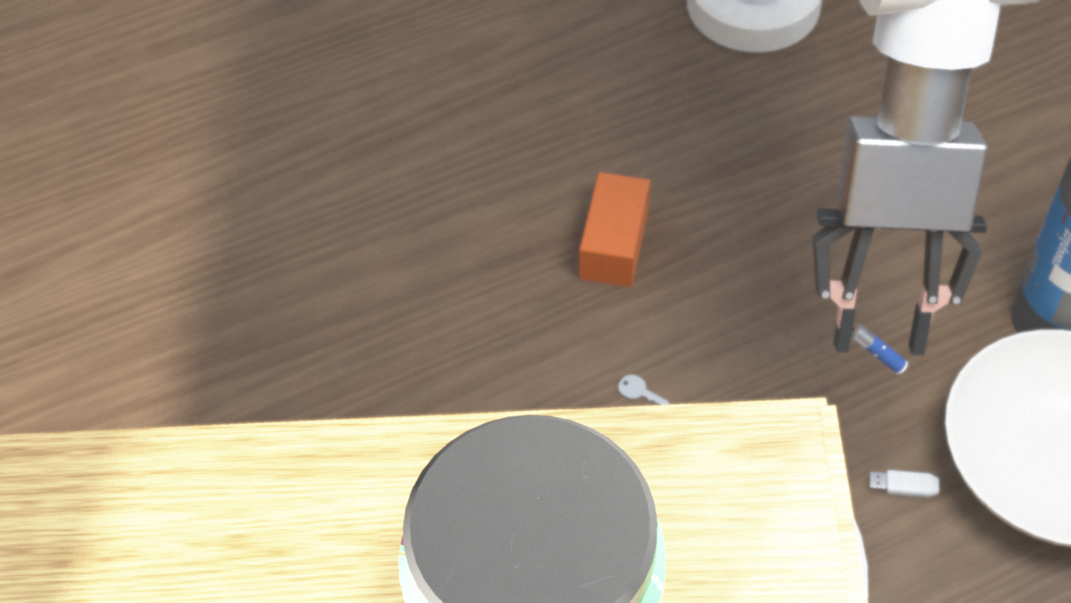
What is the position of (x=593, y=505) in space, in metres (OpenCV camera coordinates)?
(0.014, 0.050, 0.390)

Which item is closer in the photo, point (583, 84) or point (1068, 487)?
point (1068, 487)

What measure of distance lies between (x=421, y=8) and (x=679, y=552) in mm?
947

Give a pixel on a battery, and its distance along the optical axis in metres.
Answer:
(878, 348), 1.020 metres

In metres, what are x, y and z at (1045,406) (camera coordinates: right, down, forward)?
(0.371, 0.076, 1.150)

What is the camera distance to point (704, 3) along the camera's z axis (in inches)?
52.90

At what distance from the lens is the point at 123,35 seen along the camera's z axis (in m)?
1.39

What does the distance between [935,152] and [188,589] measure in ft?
1.88

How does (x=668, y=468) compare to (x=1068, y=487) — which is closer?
(x=668, y=468)

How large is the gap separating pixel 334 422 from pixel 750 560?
5.99 inches

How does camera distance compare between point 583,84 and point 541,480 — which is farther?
point 583,84

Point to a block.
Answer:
[614,229]

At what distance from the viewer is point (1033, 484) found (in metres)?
1.12

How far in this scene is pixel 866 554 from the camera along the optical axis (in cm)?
109.5

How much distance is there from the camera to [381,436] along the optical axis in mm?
554

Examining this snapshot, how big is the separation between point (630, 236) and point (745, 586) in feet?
2.29

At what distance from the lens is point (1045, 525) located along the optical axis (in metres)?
1.09

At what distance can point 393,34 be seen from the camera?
54.36 inches

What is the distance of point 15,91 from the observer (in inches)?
53.37
